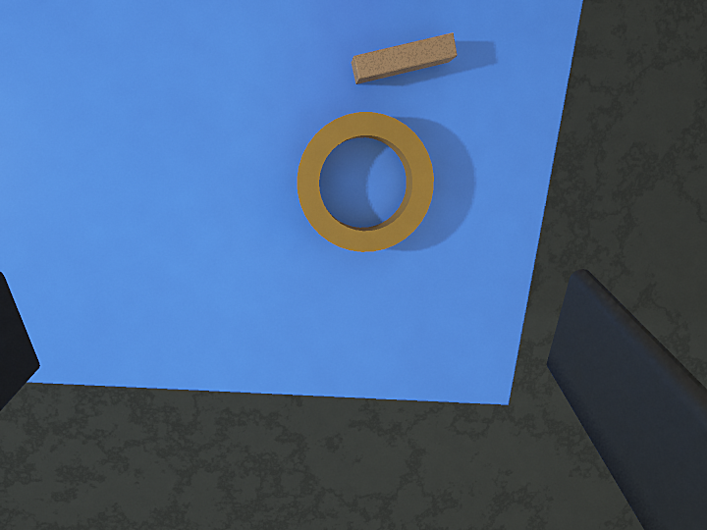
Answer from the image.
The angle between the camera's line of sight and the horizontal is 77°.
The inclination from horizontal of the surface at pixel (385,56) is 0°.
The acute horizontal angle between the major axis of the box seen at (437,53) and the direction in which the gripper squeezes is 14°.
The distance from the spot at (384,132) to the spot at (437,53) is 7 centimeters.
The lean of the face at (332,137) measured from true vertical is 90°.
